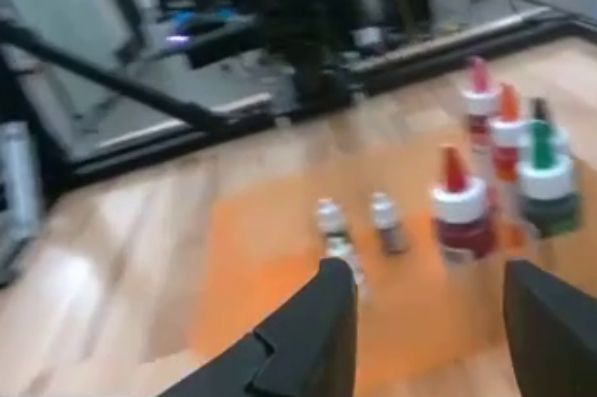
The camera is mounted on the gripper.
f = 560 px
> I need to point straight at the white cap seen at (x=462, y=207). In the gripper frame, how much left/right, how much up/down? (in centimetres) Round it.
3 right, then 6 down
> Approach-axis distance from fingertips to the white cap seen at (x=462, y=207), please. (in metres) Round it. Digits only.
0.18
